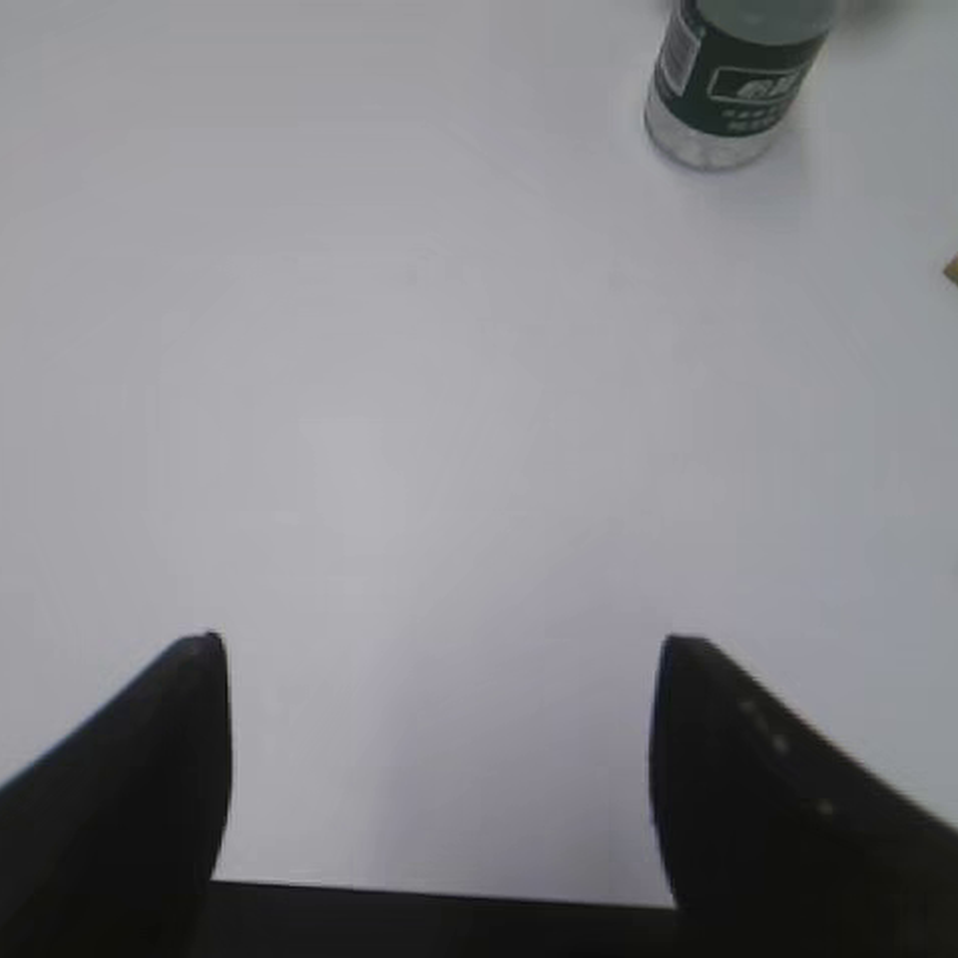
<question>For the bottle, give the up-or-down offset from the gripper's boresight in the wrist image. [inches] Answer in JSON. Count down as positive.</question>
<answer>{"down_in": -2.9}</answer>
<question>In the direction the gripper is pointing, how far off is the bottle (inches)? Answer in JSON.</question>
<answer>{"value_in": 11.6}</answer>
<question>hmm, the bottle... left of my hand or right? Answer in JSON.</question>
<answer>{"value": "right"}</answer>
